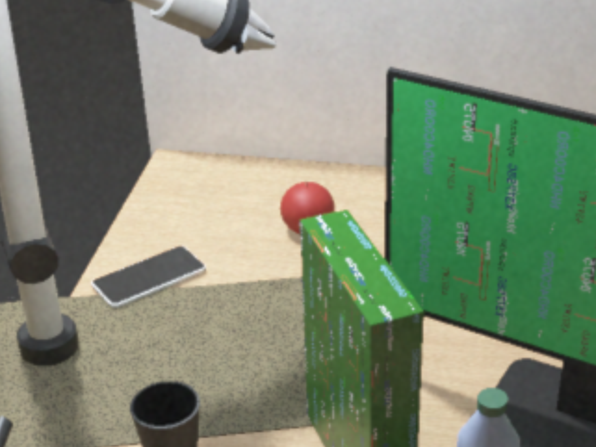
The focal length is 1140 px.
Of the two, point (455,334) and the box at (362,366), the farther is point (455,334).
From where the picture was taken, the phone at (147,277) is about 1.63m away.
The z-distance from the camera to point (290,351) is 1.49m.
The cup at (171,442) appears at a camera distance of 1.26m.
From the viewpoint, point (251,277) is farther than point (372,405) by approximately 0.50m.
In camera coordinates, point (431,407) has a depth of 1.40m.
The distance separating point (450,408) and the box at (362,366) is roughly 0.31m.
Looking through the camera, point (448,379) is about 1.44m away.
